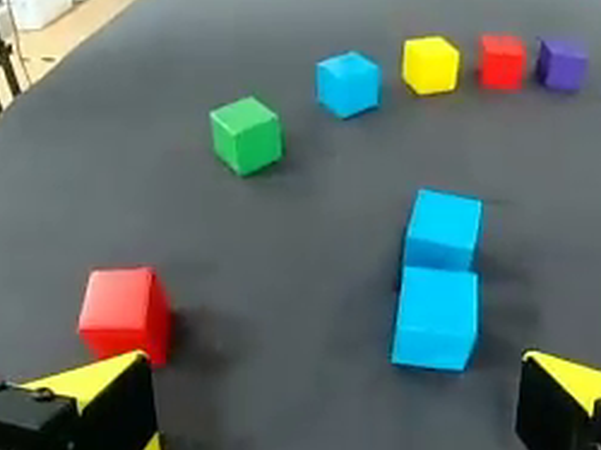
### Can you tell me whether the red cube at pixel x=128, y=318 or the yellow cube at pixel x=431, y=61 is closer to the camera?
The red cube.

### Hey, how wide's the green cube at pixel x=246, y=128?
41mm.

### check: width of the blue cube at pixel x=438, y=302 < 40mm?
Yes.

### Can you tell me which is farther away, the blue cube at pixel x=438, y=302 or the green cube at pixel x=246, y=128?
The green cube.

